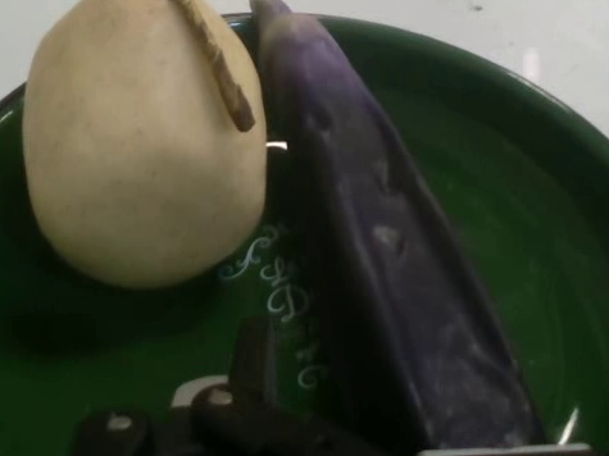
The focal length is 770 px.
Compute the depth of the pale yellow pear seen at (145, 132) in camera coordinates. Depth: 18.5 cm.
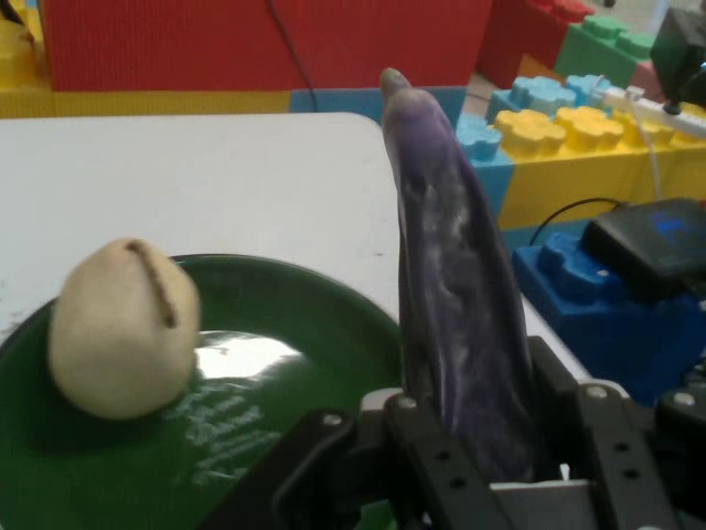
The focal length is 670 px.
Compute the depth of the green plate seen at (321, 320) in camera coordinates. Depth: 40.3 cm.
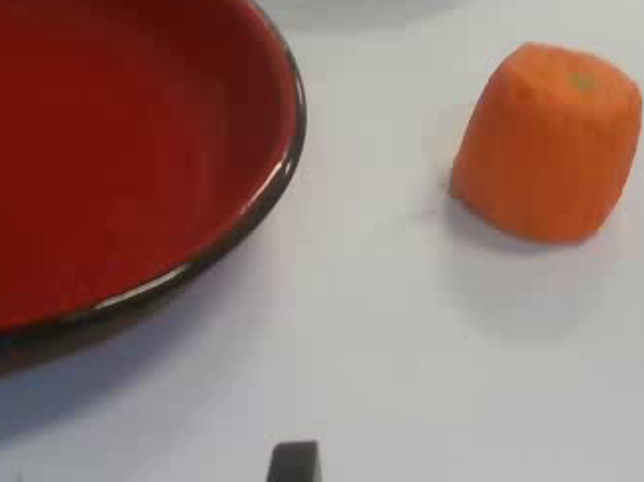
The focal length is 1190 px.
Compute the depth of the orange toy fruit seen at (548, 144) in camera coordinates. Depth: 38.4 cm.
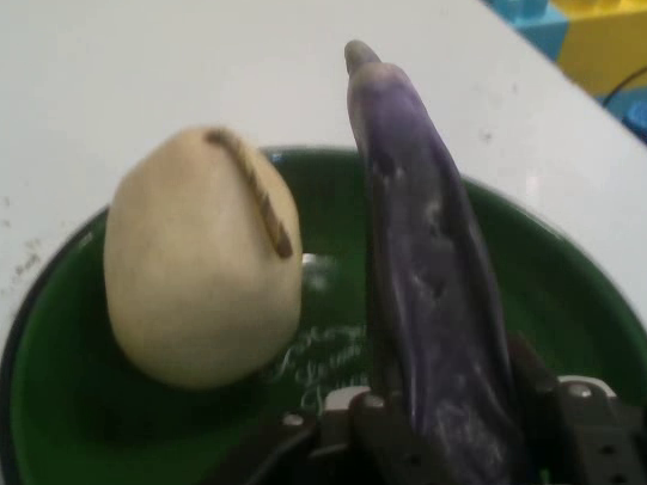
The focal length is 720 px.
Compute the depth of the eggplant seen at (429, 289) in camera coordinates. Depth: 17.0 cm.
